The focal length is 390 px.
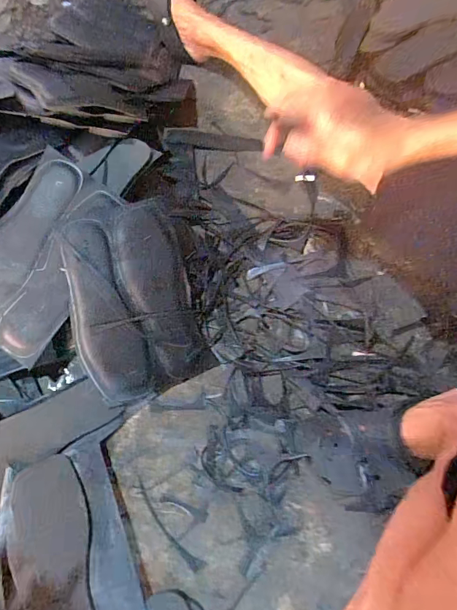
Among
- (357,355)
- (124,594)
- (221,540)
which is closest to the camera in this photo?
(124,594)

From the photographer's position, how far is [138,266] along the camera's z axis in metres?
0.590

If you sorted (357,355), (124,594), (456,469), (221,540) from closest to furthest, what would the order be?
1. (456,469)
2. (124,594)
3. (221,540)
4. (357,355)

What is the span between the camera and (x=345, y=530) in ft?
1.844

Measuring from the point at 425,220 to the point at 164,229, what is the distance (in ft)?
1.505

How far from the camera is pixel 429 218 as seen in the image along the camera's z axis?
2.379ft

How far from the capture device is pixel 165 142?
722mm

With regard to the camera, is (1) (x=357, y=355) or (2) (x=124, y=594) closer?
(2) (x=124, y=594)

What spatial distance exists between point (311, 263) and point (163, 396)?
0.326m

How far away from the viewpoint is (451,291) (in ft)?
2.149

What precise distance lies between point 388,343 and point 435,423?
0.460ft

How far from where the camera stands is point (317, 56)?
39.58 inches

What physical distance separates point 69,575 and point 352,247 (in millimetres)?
620

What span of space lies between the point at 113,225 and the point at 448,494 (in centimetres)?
49.6

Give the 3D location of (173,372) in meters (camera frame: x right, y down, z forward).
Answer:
(-0.089, 0.100, 0.598)

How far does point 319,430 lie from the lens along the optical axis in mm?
599

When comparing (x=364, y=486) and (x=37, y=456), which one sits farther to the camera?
(x=364, y=486)

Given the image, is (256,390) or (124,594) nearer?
(124,594)

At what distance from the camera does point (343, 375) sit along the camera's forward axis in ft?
2.029

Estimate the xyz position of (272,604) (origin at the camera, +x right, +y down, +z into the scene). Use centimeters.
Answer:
(4.8, 37.0, 53.4)

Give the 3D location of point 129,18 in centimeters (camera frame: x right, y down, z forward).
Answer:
(-26.4, -76.1, 93.2)

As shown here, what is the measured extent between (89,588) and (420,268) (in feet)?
2.133

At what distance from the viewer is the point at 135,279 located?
584 millimetres
